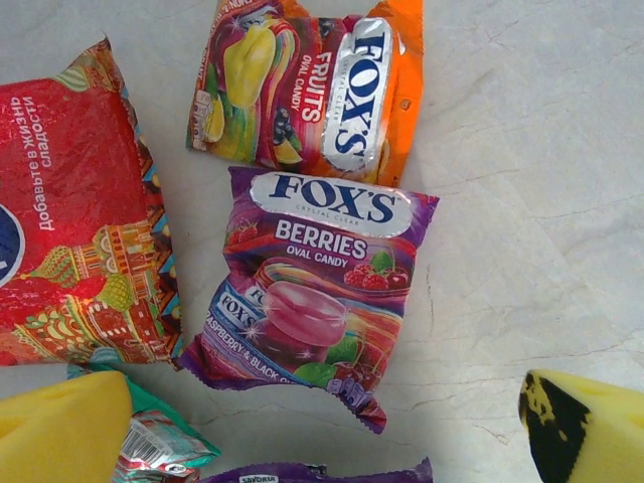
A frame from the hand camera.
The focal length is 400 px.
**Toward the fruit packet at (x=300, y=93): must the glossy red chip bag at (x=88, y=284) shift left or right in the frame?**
Right.

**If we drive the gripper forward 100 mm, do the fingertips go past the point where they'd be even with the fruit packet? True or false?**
False.

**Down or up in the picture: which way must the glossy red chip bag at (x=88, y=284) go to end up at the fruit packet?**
Up.

